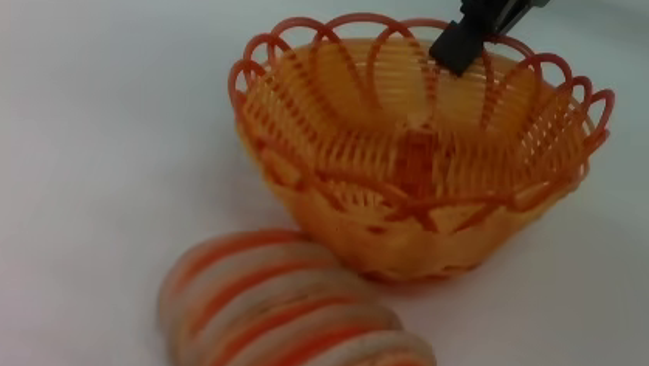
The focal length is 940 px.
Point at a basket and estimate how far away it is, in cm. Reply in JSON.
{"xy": [412, 168], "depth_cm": 38.3}
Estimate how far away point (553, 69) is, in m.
0.500
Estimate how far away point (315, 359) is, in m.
0.251
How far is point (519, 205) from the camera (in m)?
0.312
